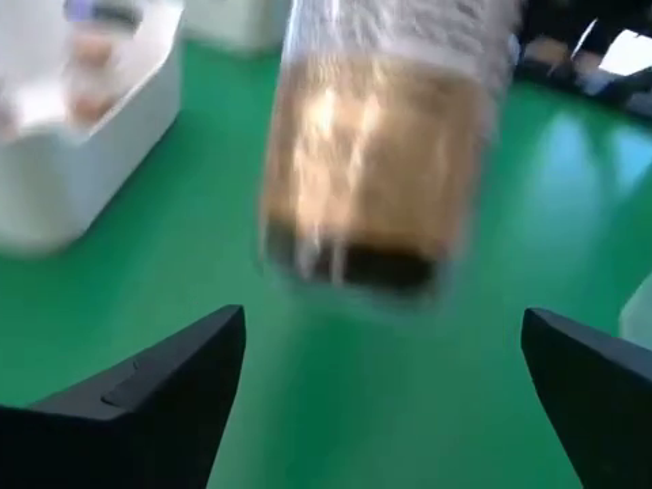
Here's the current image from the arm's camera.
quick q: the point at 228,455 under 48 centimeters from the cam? Yes.
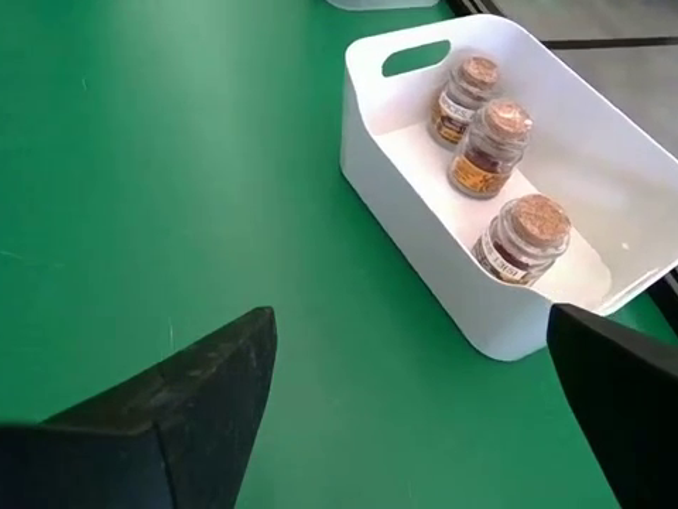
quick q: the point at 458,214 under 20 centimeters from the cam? No.
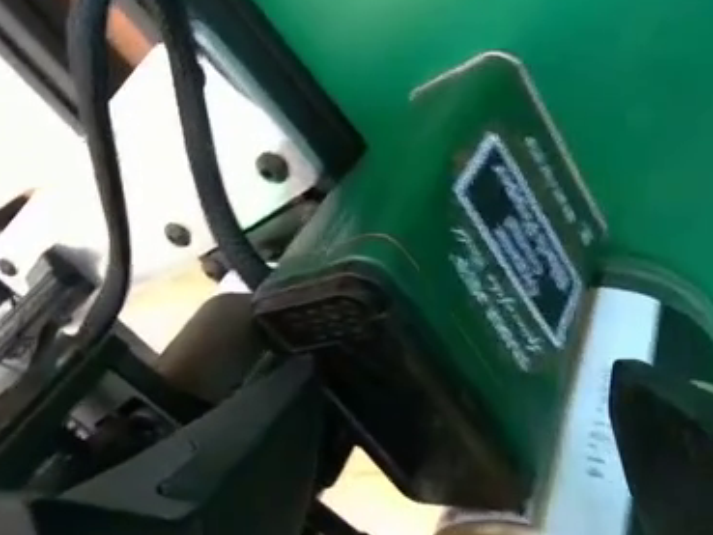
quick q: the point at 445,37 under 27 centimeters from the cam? Yes.
